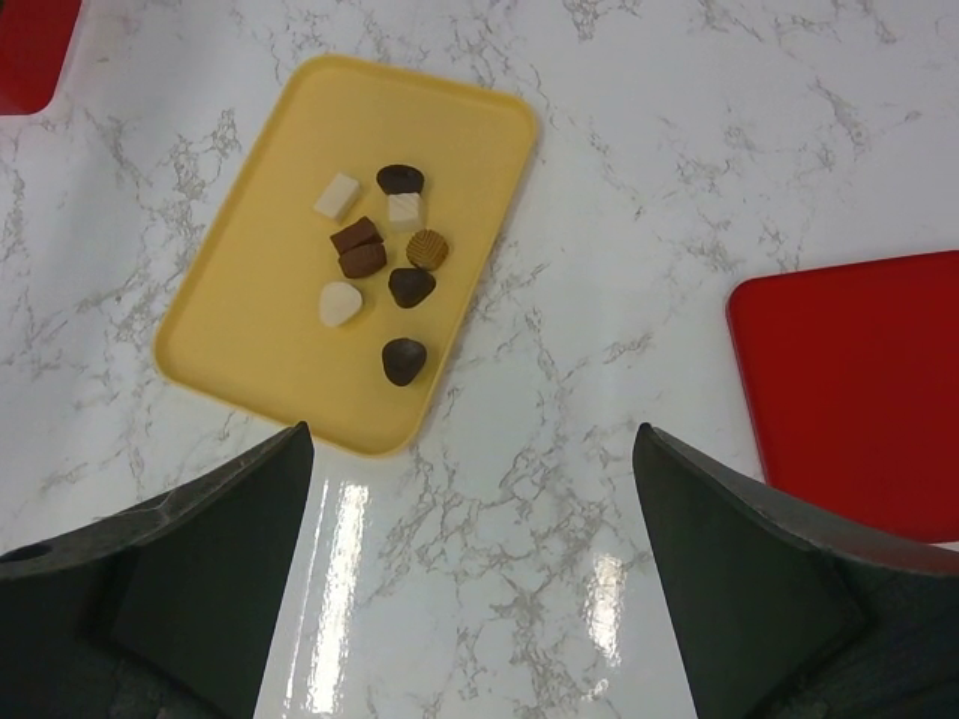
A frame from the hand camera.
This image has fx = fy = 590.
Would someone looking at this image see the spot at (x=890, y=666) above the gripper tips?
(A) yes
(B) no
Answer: B
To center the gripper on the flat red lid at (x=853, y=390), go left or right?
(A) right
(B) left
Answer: A
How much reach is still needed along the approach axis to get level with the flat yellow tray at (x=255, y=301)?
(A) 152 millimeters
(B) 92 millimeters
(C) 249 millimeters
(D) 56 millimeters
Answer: C
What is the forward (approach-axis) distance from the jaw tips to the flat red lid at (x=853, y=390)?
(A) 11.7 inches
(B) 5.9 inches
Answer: B
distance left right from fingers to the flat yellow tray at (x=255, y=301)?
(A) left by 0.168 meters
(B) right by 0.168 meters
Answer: A
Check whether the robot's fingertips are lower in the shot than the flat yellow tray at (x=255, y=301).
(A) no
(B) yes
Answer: B
